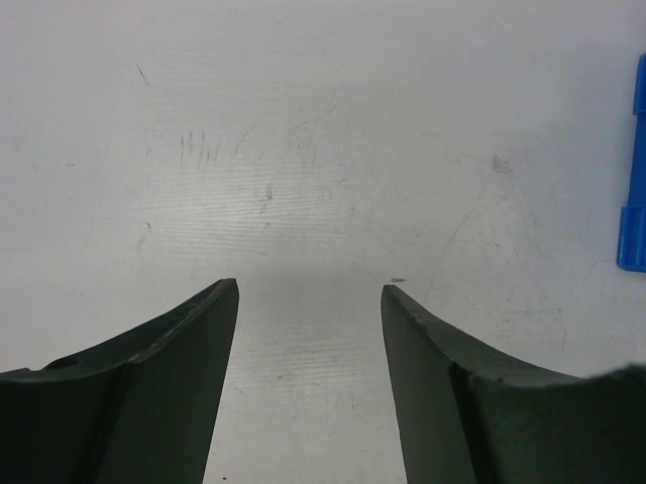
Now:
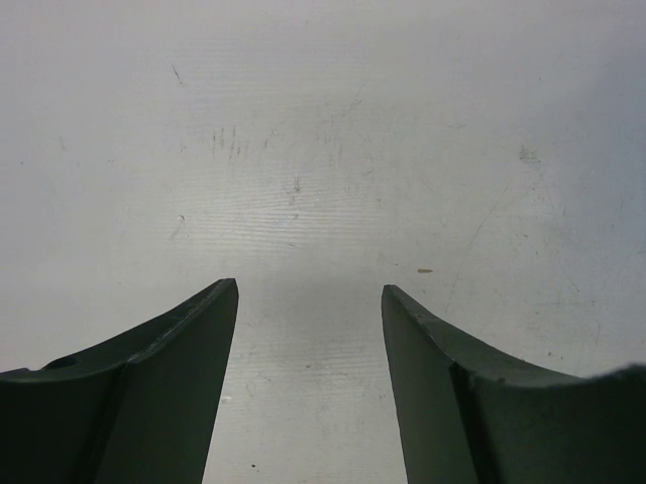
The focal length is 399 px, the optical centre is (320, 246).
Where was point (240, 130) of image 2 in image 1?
[210, 135]
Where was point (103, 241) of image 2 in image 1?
[63, 250]
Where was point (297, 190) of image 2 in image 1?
[269, 197]
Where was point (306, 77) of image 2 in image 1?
[279, 80]
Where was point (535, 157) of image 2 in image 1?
[507, 167]
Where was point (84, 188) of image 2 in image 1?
[41, 193]
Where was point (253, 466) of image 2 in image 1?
[224, 478]
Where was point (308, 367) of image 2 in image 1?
[280, 378]
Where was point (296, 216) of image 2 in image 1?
[268, 224]
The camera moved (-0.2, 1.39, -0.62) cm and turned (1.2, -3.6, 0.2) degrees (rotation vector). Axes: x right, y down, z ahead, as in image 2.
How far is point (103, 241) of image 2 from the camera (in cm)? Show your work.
Match in image 1: (63, 250)
Lens distortion: small
With the camera's turn undone = (63, 250) rotated by (-1.2, 3.6, -0.2) degrees = (97, 259)
Parallax in y = 259 - 241 = 18 px
Pixels from centre = 259 - 246 = 13 px
Depth = (focal length * move down - pixels from centre * move ahead) / parallax = (399 * 1.39 - 13 * (-0.62)) / 18 = (554.61 - (-8.06)) / 18 = 562.67 / 18 = 31.3 cm
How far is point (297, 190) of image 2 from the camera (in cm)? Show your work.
Match in image 1: (269, 197)
Lens distortion: small
With the camera's turn undone = (269, 197) rotated by (-1.2, 3.6, -0.2) degrees = (294, 206)
Parallax in y = 206 - 190 = 16 px
Pixels from centre = 206 - 246 = -40 px
Depth = (focal length * move down - pixels from centre * move ahead) / parallax = (399 * 1.39 - (-40) * (-0.62)) / 16 = (554.61 - 24.8) / 16 = 529.81 / 16 = 33.1 cm
